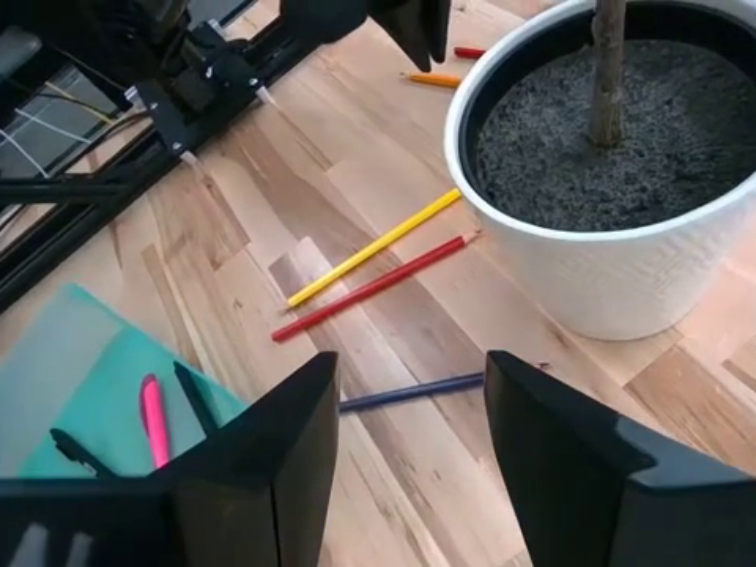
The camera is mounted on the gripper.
Query: Poking the yellow pencil at x=348, y=262 so it drifts toward the pink pen at x=151, y=407: right or left side, as the camera sees it?
Result: Right.
Query: Would moving the pink pen at x=151, y=407 leftward in the camera view bring it horizontally closer to the orange pencil at x=435, y=79?
Result: No.
